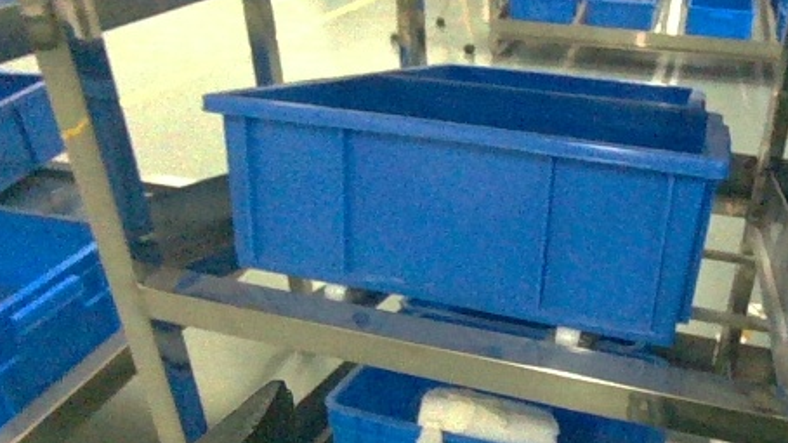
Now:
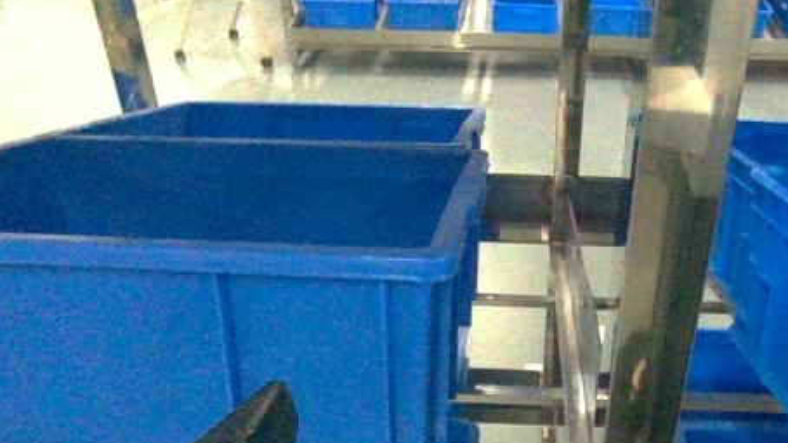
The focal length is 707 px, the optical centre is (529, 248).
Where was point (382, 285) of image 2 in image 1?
[670, 177]
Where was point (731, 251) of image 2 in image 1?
out of view
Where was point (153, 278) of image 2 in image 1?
[508, 157]
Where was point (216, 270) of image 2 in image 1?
[554, 153]
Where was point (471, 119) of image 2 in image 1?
[695, 94]
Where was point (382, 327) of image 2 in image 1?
[666, 210]
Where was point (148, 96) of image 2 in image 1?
[423, 56]
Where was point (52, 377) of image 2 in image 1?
[420, 225]
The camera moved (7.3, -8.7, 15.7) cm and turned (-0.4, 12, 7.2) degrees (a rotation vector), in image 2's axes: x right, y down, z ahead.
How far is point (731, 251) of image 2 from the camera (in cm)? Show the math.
Same point in image 1: out of view, so can't triangulate
Depth by eye ≈ 68.2 cm
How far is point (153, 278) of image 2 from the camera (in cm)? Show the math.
Same point in image 1: (508, 157)
Lens distortion: small
With the camera's turn undone = (508, 157) rotated by (0.4, -12, -7.2) degrees = (345, 162)
Shift in x = 345 − 153 = 192 px
Pixels from centre = 345 − 529 = -184 px
Depth = (focal length × move right − pixels from centre × move ahead) ÷ shift = (707 × 7.3 − (-184) × 15.7) ÷ 192 = (5161.1 − (-2888.8)) ÷ 192 = 8049.9 ÷ 192 = 41.9 cm
